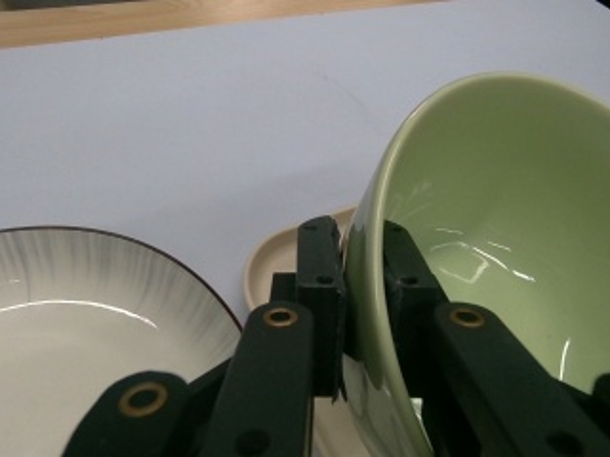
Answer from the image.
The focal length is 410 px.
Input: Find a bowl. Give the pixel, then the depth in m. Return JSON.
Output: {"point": [532, 258], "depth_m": 0.124}
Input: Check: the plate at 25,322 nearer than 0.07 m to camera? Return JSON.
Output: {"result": false}
